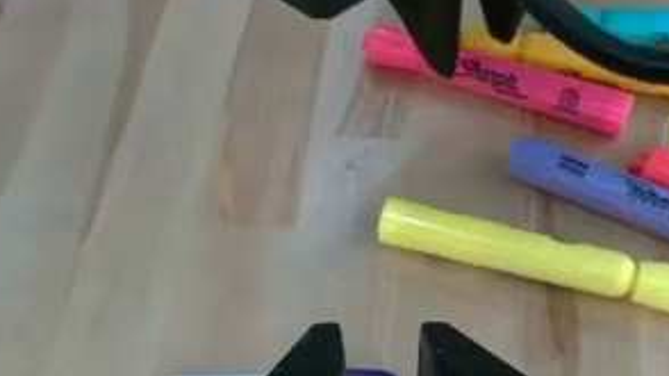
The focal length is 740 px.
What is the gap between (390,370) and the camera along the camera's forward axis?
26.5 cm

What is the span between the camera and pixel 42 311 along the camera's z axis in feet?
0.95

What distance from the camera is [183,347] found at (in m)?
0.28

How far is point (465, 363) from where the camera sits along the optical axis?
89mm

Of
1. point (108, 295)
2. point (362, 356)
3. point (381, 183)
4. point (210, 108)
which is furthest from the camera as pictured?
point (210, 108)

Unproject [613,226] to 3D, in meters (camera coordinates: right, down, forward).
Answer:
(0.109, 0.015, 0.292)

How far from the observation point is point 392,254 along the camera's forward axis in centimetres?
29.4

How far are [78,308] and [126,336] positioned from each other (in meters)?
0.03

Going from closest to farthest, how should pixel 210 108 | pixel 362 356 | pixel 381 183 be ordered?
pixel 362 356
pixel 381 183
pixel 210 108

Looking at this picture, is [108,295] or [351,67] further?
[351,67]

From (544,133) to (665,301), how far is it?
91 mm

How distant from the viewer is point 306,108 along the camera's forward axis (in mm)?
341

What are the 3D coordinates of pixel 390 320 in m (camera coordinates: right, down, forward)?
(0.021, 0.050, 0.277)

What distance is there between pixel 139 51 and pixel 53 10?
0.06 m

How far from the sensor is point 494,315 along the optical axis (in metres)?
0.27

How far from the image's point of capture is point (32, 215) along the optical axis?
318mm

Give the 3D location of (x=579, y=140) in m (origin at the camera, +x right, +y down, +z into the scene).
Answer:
(0.103, -0.020, 0.318)

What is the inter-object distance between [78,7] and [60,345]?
0.20 meters

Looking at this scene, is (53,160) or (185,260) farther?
(53,160)

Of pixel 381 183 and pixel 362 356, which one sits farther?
pixel 381 183

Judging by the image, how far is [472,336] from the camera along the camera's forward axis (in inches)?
10.64

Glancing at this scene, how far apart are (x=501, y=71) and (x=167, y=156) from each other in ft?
0.49

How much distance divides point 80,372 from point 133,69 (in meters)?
0.16
